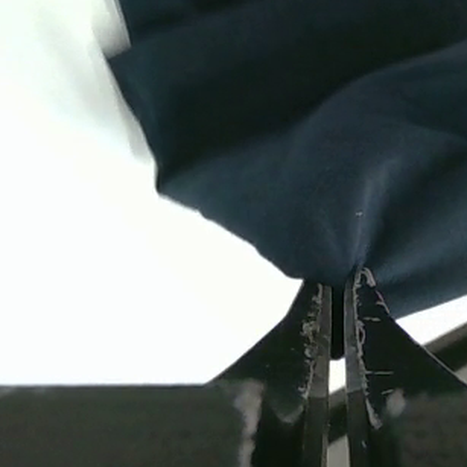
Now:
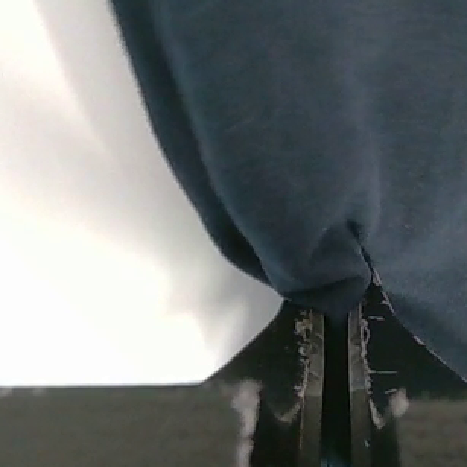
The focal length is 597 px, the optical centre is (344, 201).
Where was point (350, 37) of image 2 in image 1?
out of view
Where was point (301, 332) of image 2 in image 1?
on the gripper
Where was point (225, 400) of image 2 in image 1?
on the gripper
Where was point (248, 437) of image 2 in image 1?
on the gripper
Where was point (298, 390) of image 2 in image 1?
on the gripper
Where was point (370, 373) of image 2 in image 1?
on the gripper
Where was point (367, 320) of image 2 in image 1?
on the gripper
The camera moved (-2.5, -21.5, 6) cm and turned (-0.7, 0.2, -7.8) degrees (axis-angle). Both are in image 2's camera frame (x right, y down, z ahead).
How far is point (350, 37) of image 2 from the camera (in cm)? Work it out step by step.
Same point in image 1: out of view, so can't triangulate
Depth ≈ 12.3 cm
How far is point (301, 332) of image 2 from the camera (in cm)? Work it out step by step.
Same point in image 1: it moves with the camera, so can't triangulate
Depth ≈ 10.0 cm
